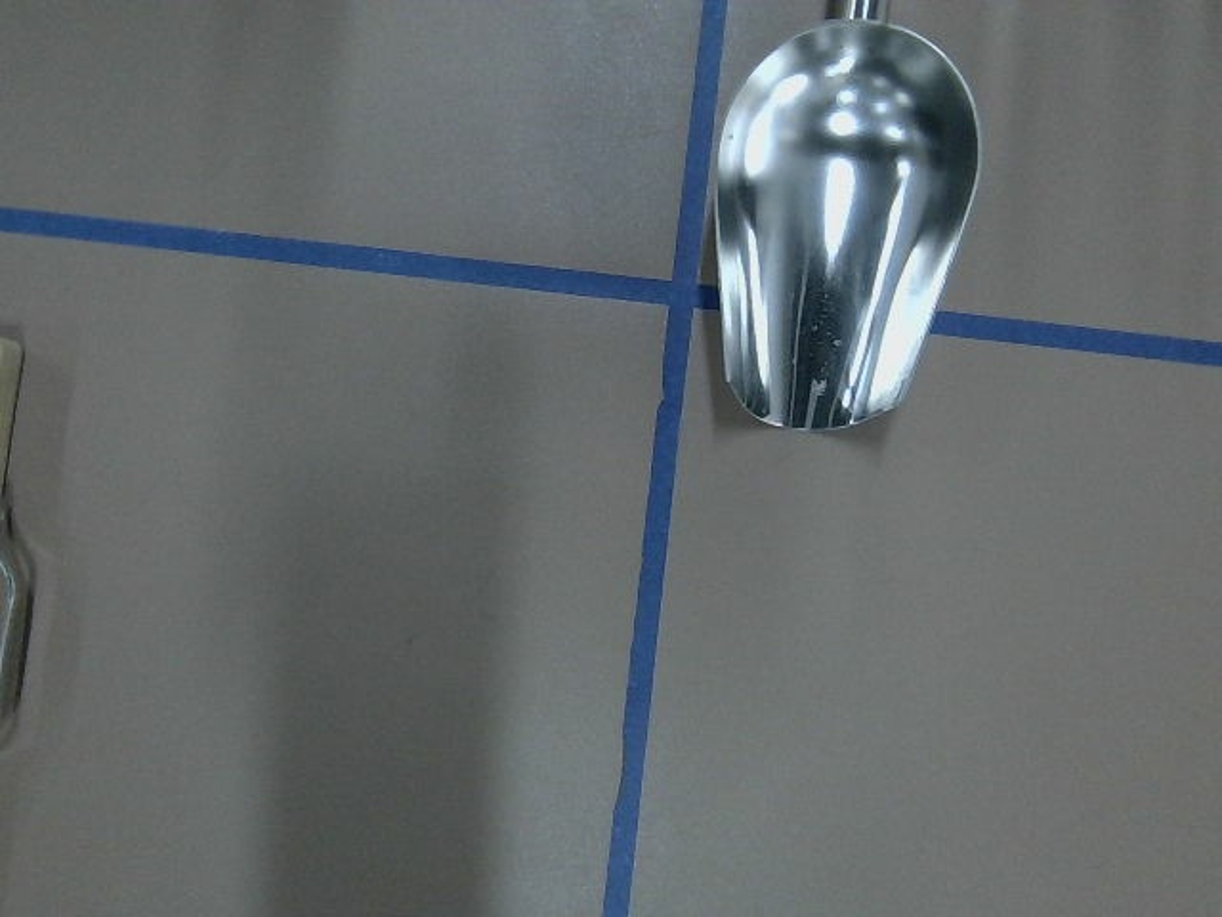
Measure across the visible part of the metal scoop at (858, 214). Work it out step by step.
Physical size ≈ 9.1 cm
Opposite edges: (716, 208), (962, 220)
Size in pixels = √((962 - 716)² + (220 - 208)²) = 246 px
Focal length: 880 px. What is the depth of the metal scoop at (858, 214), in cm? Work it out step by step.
Distance from the camera = focal length × physical size / size in pixels = 880 × 9.1 / 246 = 32.6 cm
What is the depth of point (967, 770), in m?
0.354
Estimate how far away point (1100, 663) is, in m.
0.357
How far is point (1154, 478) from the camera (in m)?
0.361
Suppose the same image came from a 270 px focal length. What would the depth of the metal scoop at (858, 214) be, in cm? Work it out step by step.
Distance from the camera = focal length × physical size / size in pixels = 270 × 9.1 / 246 = 10.0 cm
